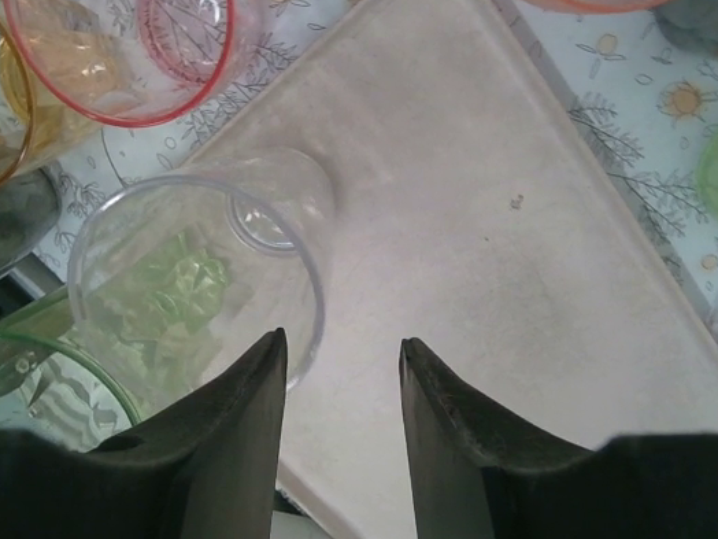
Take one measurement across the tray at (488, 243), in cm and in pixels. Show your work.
Physical span ≈ 20.8 cm
Edges: (304, 379), (610, 183)
Apparent span = √((610 − 304)² + (379 − 183)²) = 363 px
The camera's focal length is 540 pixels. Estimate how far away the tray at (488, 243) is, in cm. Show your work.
Depth = focal length × physical span / apparent span = 540 × 20.8 / 363 = 30.9 cm
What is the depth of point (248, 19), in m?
0.249
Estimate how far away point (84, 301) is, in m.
0.177
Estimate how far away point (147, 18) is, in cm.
27.0
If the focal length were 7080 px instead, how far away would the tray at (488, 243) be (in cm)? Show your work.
Depth = focal length × physical span / apparent span = 7080 × 20.8 / 363 = 405.7 cm
